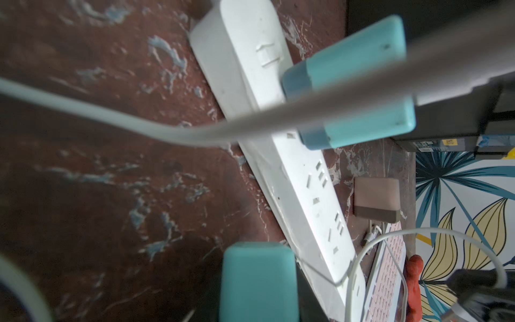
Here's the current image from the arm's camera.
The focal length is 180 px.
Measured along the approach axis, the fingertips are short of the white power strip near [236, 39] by 0.023 m.
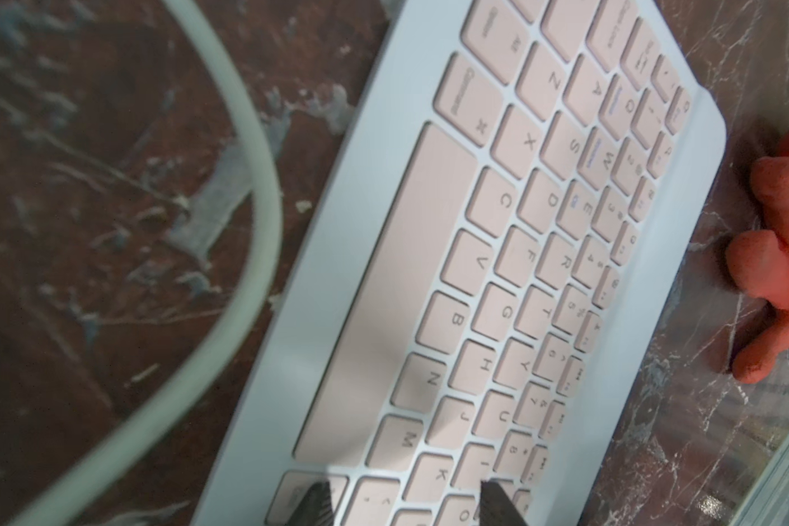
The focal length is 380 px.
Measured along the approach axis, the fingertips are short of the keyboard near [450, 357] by 0.025 m.
